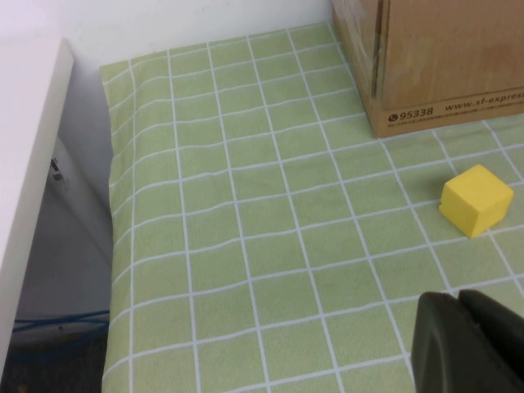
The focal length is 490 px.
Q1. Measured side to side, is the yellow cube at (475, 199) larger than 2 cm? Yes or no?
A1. Yes.

